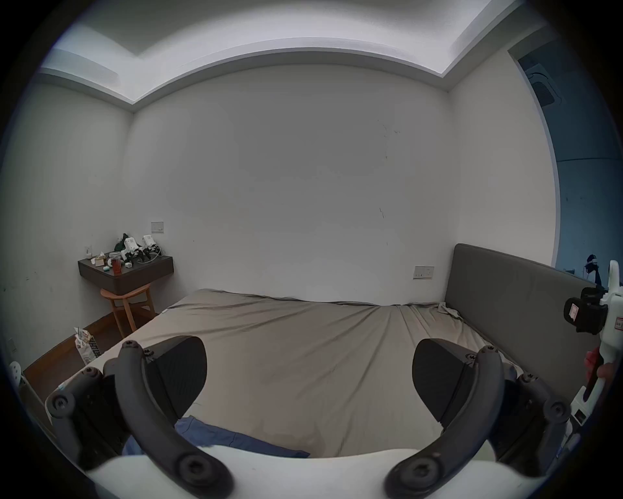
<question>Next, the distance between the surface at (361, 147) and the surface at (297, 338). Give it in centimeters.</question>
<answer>Approximately 122.6 centimeters.</answer>
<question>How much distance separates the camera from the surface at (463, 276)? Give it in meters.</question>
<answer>Around 1.010 meters.</answer>
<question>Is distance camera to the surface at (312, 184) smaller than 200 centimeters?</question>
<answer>yes</answer>
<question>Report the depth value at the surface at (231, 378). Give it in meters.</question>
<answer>I'd say 0.541 meters.</answer>
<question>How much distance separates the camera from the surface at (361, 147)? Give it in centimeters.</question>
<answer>About 109.1 centimeters from the camera.</answer>
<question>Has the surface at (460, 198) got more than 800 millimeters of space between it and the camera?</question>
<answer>yes</answer>
